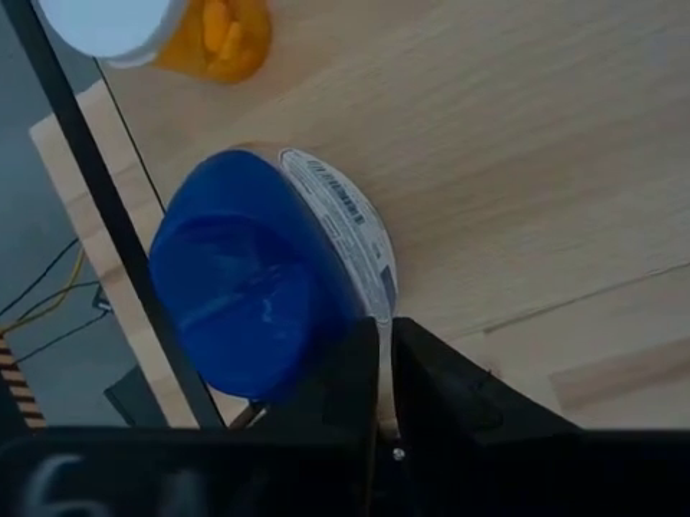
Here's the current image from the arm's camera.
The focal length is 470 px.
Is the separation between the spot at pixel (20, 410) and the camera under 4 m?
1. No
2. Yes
2.
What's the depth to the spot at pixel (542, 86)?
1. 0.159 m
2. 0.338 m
1.
